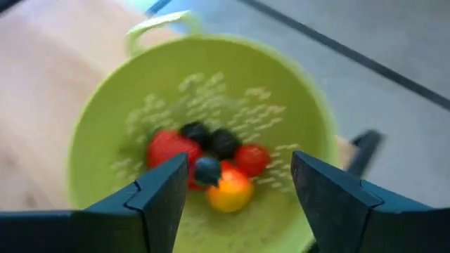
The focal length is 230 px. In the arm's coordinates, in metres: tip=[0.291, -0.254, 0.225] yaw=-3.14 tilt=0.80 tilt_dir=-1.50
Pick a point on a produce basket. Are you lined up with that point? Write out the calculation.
Produce basket: pixel (141, 105)
Spot straight below the gripper: (243, 184)
Offset right in the image ≈ -0.076 m
Offset up in the image ≈ 0.059 m
Image right, in the arm's axes = (cos(yaw), sin(yaw)) = (cos(-3.14), sin(-3.14)) = (-1.000, -0.002)
Image up, in the arm's axes = (-sin(yaw), cos(yaw)) = (0.002, -1.000)
Move = offset right * image right + offset up * image up = -0.076 * (-1.000, -0.002) + 0.059 * (0.002, -1.000) = (0.076, -0.059) m
Goal = tip + move = (0.291, -0.254) + (0.076, -0.059) = (0.367, -0.313) m
Distance to move = sqrt(0.076^2 + (-0.059)^2) = 0.096 m
Lined up (within 0.02 m)? 0.096 >= 0.02, so no
